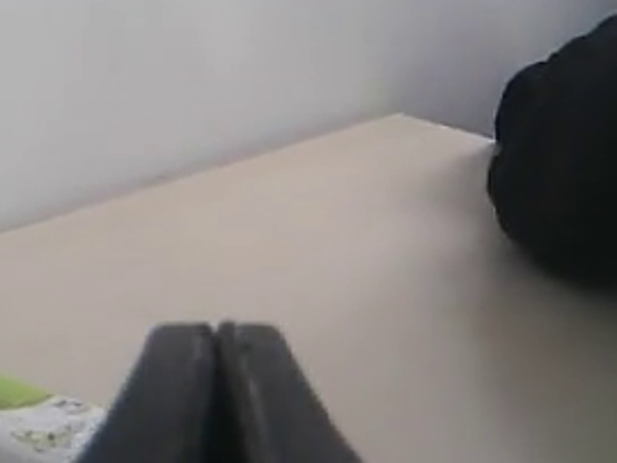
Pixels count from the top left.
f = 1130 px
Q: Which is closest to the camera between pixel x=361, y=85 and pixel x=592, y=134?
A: Pixel x=592, y=134, I think.
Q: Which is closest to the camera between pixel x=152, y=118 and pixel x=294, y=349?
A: Pixel x=294, y=349, I think.
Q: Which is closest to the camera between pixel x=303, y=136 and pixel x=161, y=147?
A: Pixel x=161, y=147, I think.
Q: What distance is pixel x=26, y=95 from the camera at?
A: Pixel x=26, y=95 sits about 75.8 centimeters away.
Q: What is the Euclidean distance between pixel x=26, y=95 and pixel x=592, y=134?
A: 37.2 centimeters
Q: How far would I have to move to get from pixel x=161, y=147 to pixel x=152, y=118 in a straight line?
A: It comes to 3.1 centimeters.
